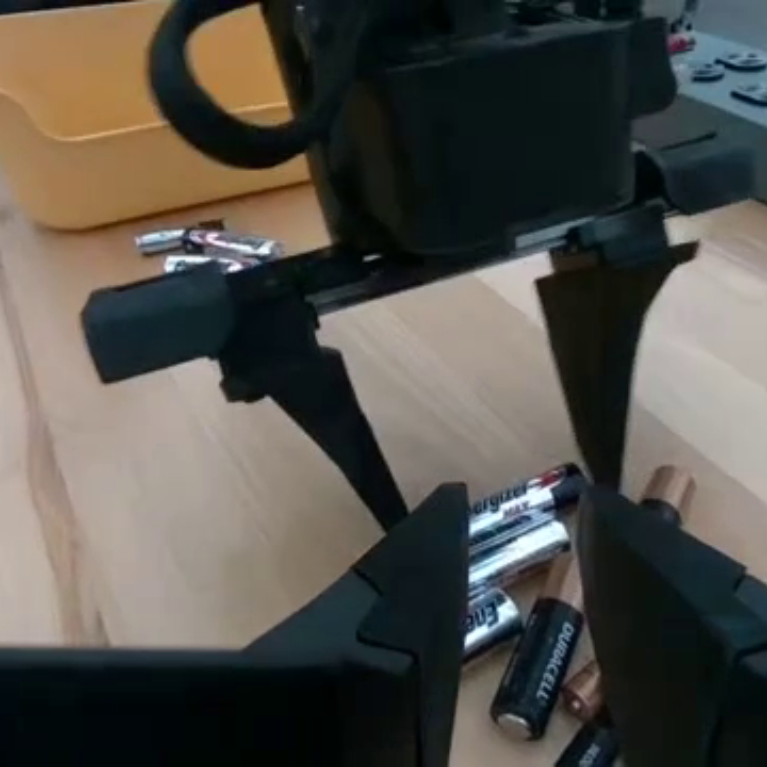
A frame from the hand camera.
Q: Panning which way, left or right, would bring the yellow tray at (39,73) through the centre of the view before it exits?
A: Left
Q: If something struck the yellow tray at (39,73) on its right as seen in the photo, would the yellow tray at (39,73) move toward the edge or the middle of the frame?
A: The edge
